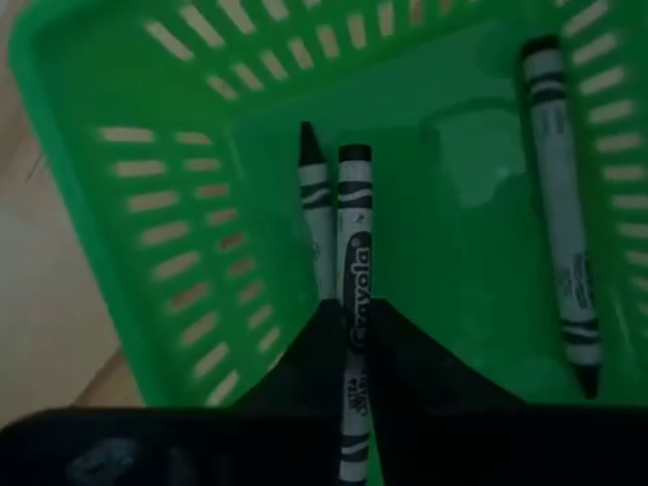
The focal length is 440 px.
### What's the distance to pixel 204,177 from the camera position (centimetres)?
I'd say 11.2 centimetres.

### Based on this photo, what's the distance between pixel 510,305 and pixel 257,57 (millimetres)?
Close to 91 millimetres.

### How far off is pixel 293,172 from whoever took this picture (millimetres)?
It's roughly 121 millimetres from the lens.

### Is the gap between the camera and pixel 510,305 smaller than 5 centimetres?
no

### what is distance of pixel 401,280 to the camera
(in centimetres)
Somewhere near 12.2 centimetres.

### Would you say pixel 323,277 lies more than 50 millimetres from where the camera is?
yes

